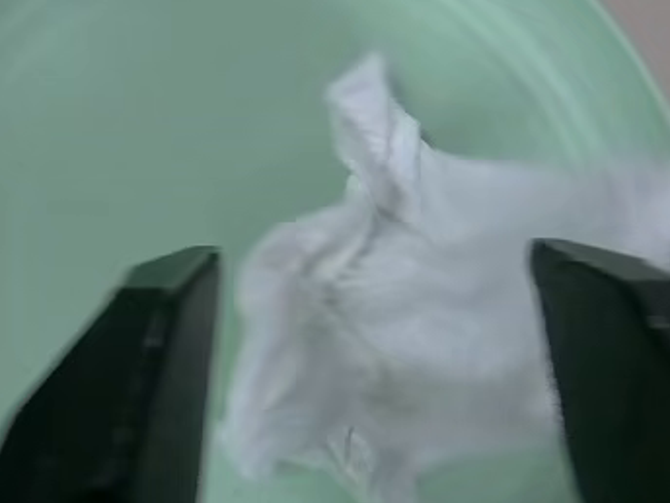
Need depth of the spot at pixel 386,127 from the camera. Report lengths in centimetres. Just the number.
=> 18.8
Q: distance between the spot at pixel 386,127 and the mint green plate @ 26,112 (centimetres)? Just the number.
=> 8.4
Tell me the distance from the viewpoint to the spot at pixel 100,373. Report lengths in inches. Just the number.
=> 2.7
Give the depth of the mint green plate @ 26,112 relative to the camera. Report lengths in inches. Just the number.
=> 6.3
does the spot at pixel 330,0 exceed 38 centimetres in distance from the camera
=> No.
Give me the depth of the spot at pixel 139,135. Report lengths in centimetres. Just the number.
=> 16.9
